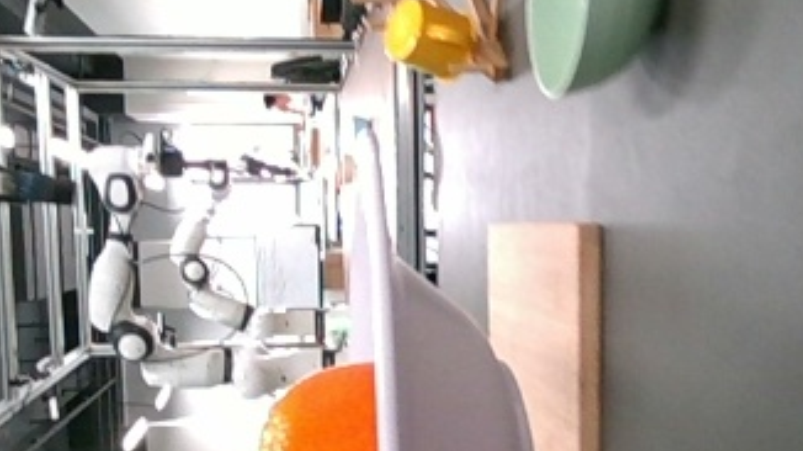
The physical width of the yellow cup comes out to 2.4 inches.
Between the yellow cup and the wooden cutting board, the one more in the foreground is the wooden cutting board.
